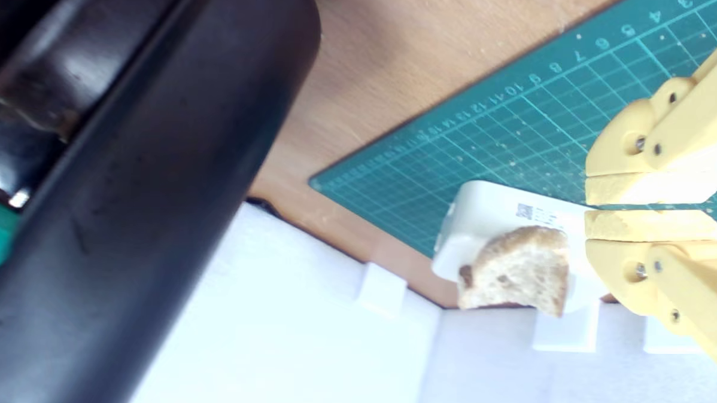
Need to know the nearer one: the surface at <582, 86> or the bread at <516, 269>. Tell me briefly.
the surface at <582, 86>
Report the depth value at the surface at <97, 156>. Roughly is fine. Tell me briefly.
I'd say 15 centimeters.
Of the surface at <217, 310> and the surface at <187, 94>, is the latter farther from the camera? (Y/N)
N
